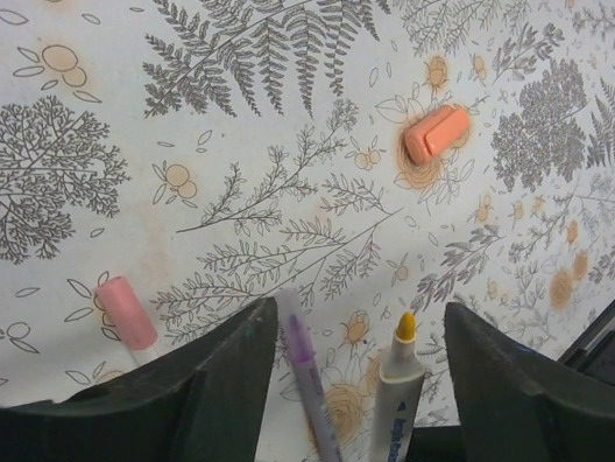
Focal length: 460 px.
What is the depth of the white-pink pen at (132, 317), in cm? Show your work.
Actual span: about 1.3 cm
Opposite edges: (115, 328), (144, 311)
Span in pixels = sqrt((144 - 115)^2 + (328 - 311)^2) = 34 px
Distance from the camera = focal length * actual span / span in pixels = 460 * 1.3 / 34 = 17.6 cm
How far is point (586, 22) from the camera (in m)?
0.411
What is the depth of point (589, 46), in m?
0.418
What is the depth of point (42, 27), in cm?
16.8
